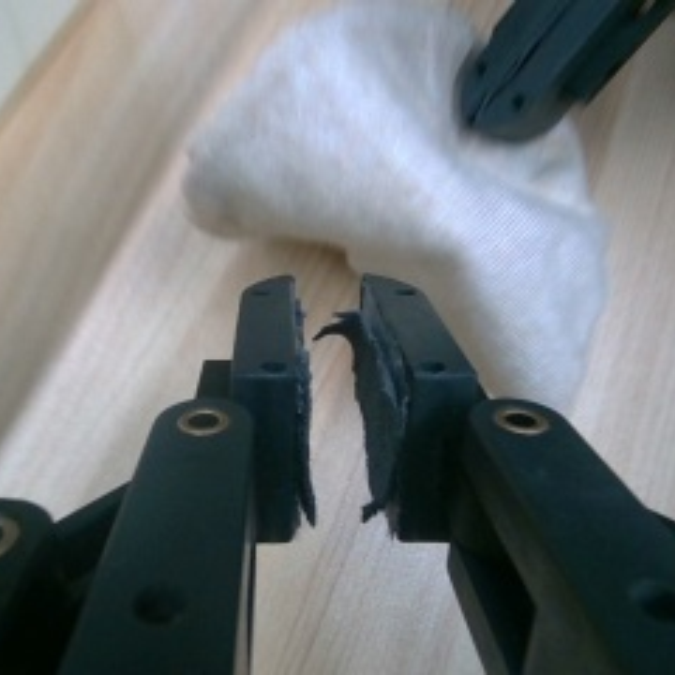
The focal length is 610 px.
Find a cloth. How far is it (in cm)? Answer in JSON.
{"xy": [336, 158], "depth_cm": 12.0}
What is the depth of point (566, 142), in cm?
14.8
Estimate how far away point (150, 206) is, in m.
0.15
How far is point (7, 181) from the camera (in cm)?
14.8
